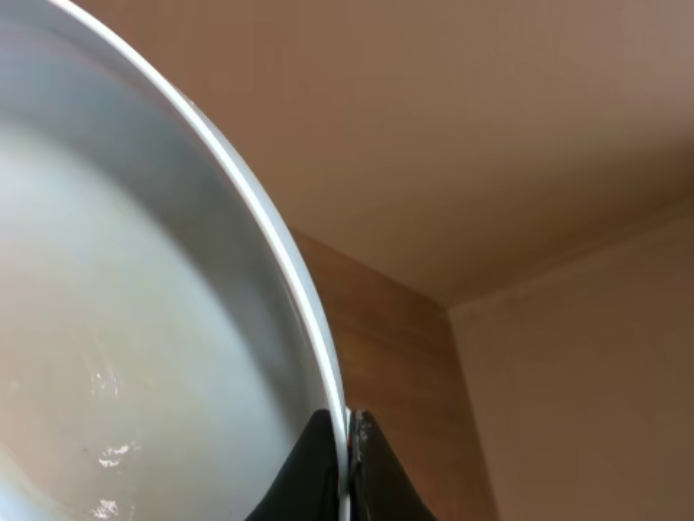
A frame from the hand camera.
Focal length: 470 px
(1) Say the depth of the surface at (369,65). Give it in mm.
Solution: 432 mm.
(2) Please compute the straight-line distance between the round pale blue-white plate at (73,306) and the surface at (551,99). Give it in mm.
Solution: 519 mm.
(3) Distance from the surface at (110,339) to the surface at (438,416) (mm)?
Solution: 730 mm.
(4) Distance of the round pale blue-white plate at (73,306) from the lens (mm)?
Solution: 110 mm.
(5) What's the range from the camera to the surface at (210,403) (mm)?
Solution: 108 mm.
